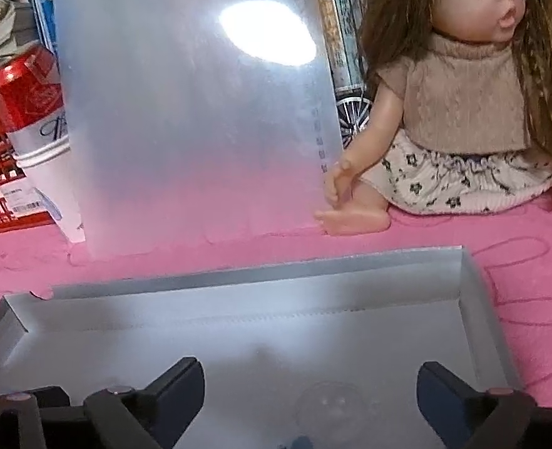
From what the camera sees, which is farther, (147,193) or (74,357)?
(147,193)

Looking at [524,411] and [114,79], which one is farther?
[114,79]

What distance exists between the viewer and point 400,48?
0.958 feet

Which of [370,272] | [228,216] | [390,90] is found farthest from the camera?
[228,216]

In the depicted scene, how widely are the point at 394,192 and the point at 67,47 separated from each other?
0.297 metres

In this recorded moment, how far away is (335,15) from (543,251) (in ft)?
0.766

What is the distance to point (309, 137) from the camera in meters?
0.344

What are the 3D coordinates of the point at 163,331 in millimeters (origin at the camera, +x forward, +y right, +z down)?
(262, -67, 61)

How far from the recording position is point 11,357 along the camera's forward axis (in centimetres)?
27.4

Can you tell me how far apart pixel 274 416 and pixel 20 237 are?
1.294ft

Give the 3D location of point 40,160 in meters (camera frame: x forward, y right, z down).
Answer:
(0.361, -0.202, -0.057)

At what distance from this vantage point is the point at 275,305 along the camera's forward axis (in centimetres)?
25.0

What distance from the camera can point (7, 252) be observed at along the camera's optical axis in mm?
437

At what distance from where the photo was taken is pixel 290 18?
335 millimetres

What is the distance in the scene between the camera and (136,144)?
36.7 cm

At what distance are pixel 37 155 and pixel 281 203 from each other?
0.699 feet

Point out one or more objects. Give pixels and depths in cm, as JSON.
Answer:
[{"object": "shallow silver box", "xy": [258, 275], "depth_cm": 25.1}, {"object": "doll", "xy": [464, 106], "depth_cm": 29.1}, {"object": "translucent clipboard", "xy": [196, 74], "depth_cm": 35.4}]

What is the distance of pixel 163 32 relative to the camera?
0.351 metres
